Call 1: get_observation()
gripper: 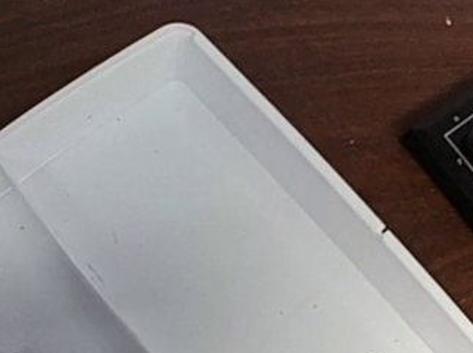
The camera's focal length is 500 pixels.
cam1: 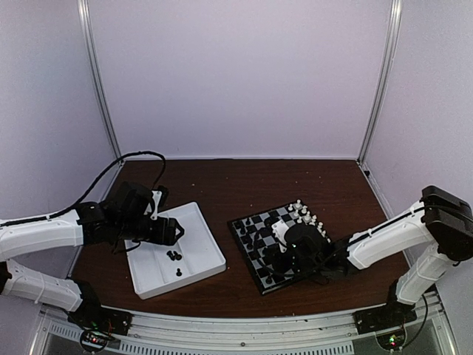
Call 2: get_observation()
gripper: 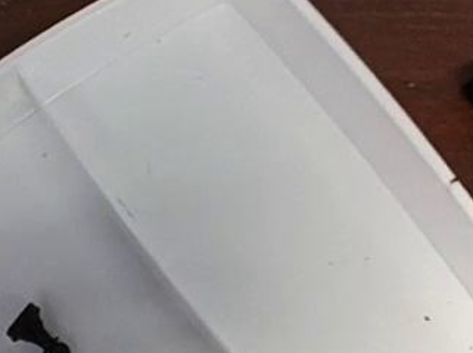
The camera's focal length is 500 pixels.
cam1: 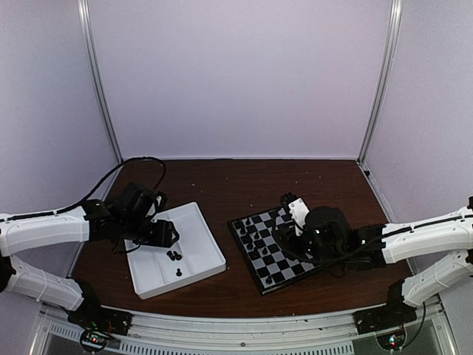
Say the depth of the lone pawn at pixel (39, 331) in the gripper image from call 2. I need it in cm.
That's 16.3cm.
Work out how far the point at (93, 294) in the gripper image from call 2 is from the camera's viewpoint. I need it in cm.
Approximately 17.8cm.
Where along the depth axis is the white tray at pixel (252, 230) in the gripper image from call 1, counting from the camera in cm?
The depth is 22.9cm.
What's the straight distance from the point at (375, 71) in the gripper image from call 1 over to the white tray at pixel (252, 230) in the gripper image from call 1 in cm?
I get 13.0cm.
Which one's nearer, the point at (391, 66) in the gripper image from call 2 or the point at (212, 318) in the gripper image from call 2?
the point at (212, 318) in the gripper image from call 2
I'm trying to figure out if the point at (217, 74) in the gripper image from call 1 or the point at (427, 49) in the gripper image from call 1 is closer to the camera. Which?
Looks like the point at (217, 74) in the gripper image from call 1.
